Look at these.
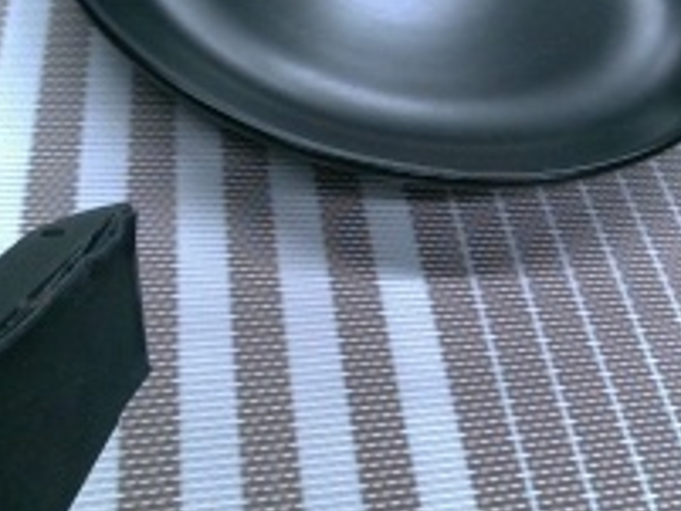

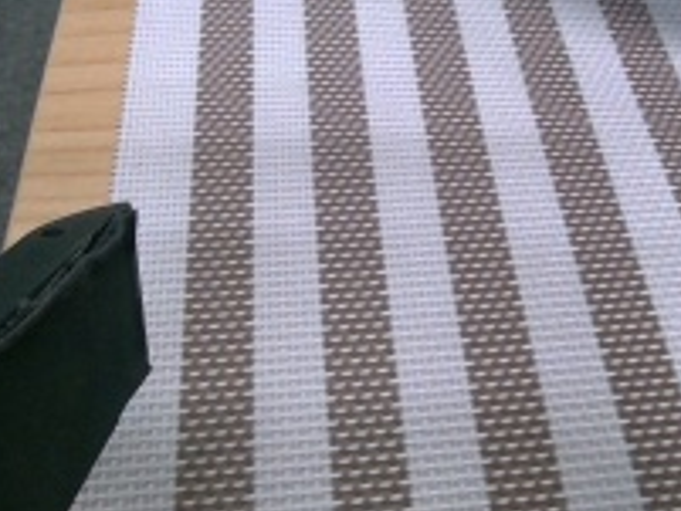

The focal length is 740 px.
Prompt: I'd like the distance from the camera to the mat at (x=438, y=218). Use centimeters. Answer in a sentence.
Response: The mat at (x=438, y=218) is at a depth of 13.3 centimetres.

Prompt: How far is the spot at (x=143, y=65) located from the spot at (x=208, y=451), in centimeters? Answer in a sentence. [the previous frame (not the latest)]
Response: The spot at (x=143, y=65) and the spot at (x=208, y=451) sit about 8.3 centimetres from each other.

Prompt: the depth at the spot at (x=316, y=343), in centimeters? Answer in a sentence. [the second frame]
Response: The distance between the lens and the spot at (x=316, y=343) is 12.1 centimetres.

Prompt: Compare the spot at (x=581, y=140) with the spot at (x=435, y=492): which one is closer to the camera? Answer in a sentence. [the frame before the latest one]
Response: Out of the spot at (x=581, y=140) and the spot at (x=435, y=492), closest to the camera is the spot at (x=435, y=492).

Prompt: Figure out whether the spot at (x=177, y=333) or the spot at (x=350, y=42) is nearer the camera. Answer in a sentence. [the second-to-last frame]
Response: Of the spot at (x=350, y=42) and the spot at (x=177, y=333), the one in front from the camera's view is the spot at (x=177, y=333).

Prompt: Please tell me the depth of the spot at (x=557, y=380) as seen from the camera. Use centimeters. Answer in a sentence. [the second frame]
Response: By my estimate, the spot at (x=557, y=380) is 11.7 centimetres from the camera.

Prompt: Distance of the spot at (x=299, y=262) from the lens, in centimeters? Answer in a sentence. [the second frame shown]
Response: The spot at (x=299, y=262) appears at a camera distance of 12.8 centimetres.

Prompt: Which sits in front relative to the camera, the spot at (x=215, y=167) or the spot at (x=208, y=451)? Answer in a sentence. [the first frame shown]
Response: Between the spot at (x=215, y=167) and the spot at (x=208, y=451), the one that comes first in depth is the spot at (x=208, y=451).

